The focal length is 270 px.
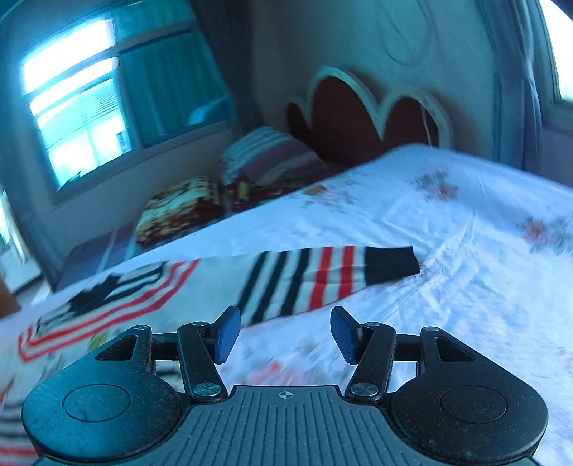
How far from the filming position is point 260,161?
1336 mm

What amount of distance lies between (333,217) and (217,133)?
1577 millimetres

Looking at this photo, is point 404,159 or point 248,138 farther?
point 248,138

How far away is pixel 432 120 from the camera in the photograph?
0.78m

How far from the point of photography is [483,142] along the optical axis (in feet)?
2.14

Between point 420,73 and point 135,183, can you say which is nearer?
point 420,73

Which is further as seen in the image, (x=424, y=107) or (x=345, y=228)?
(x=424, y=107)

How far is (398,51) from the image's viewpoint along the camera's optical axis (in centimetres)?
77.6

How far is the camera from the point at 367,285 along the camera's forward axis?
0.32 m

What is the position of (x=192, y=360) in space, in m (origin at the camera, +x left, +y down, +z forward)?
(0.027, 0.032, 0.068)

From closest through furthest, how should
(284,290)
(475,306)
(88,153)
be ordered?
(475,306)
(284,290)
(88,153)

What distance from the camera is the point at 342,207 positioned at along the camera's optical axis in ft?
1.70

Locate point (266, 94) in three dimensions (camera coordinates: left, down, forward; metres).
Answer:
(0.155, -1.124, 1.713)

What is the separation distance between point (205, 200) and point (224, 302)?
1.02 meters

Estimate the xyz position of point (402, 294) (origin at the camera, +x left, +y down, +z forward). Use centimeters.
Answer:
(-13.7, 5.6, 29.6)

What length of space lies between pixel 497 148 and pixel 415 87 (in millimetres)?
395

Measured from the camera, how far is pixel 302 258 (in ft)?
1.32

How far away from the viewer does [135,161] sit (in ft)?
5.25

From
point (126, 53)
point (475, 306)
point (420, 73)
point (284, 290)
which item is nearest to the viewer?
point (475, 306)

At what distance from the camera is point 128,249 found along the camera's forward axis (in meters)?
1.29

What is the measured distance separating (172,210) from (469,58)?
1.42 m

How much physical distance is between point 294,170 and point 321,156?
381 mm

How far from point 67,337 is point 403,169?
0.79m
